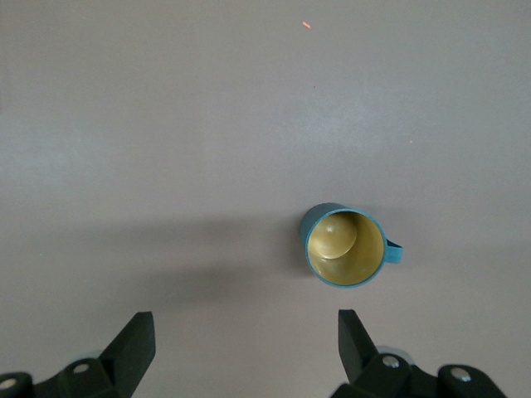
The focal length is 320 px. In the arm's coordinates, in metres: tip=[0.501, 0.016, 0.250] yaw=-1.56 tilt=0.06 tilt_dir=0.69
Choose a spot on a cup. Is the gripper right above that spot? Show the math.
Cup: pixel (344, 246)
Where the gripper would land: (264, 233)
Error right in the image ≈ 0.101 m
Error up in the image ≈ -0.017 m
Image right, in the arm's axes = (cos(yaw), sin(yaw)) = (cos(-1.56), sin(-1.56)) = (0.011, -1.000)
Image up, in the arm's axes = (-sin(yaw), cos(yaw)) = (1.000, 0.011)
Move = error right × image right + error up × image up = 0.101 × (0.011, -1.000) + (-0.017) × (1.000, 0.011) = (-0.016, -0.101) m
New position = tip + move = (0.501, 0.016) + (-0.016, -0.101) = (0.485, -0.085) m
Length of the move = √((-0.016)² + (-0.101)²) = 0.102 m
Lined up (within 0.02 m)? 0.102 ≥ 0.02, so no
